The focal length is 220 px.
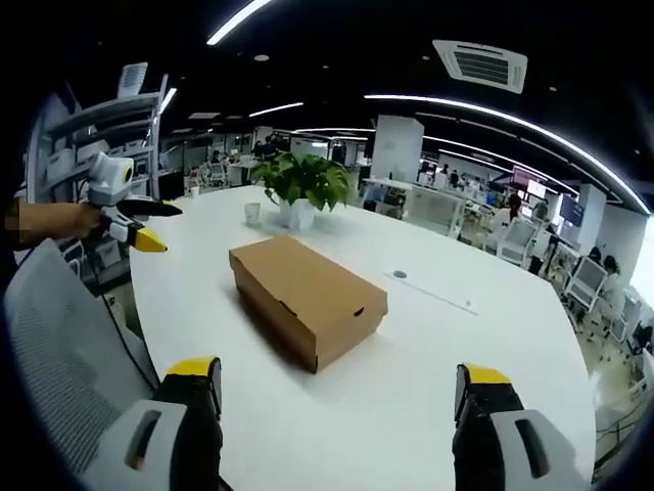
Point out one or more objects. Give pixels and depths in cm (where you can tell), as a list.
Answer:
- small cup [251, 214]: 82.0 cm
- potted plant [298, 187]: 67.9 cm
- grey mesh chair [61, 358]
- white bench [409, 389]: 27.6 cm

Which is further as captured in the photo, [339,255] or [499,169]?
[499,169]

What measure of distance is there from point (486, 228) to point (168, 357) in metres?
3.187

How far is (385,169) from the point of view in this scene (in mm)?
5210

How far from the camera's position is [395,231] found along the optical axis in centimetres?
95.0

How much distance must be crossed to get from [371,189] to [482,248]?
9.272 feet

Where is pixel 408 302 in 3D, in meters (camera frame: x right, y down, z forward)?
(0.167, 0.093, 0.481)

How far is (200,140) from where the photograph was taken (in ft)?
15.936

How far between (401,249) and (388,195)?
158.77 inches

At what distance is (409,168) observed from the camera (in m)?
5.160

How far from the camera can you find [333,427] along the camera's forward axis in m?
0.217

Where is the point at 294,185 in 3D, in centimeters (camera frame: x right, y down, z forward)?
(-13.8, -25.2, 66.9)

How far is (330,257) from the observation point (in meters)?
0.645

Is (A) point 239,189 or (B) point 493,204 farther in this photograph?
(B) point 493,204

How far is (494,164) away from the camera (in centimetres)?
468.2

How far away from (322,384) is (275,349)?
3.87 inches

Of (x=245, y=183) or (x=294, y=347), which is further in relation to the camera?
(x=245, y=183)

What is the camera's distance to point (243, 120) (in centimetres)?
521.1
